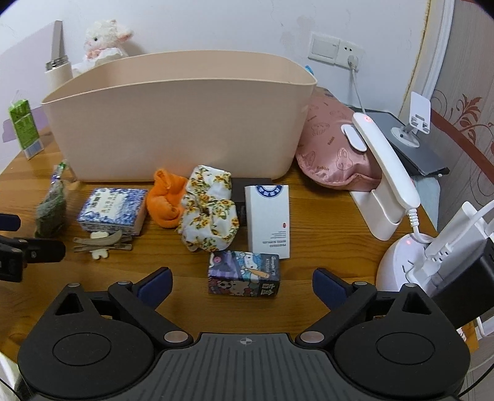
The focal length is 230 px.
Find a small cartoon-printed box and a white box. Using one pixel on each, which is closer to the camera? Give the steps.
Small cartoon-printed box: pixel (234, 272), depth ≈ 15.6 cm
White box: pixel (266, 202), depth ≈ 17.8 cm
Depths: 15.6 < 17.8
Answer: small cartoon-printed box
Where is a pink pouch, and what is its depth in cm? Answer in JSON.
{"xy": [326, 158], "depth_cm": 22.8}
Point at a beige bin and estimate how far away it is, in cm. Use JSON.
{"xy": [175, 112], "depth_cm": 17.1}
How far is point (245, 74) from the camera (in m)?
0.32
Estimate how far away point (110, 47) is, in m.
0.40
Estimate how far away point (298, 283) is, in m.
0.18
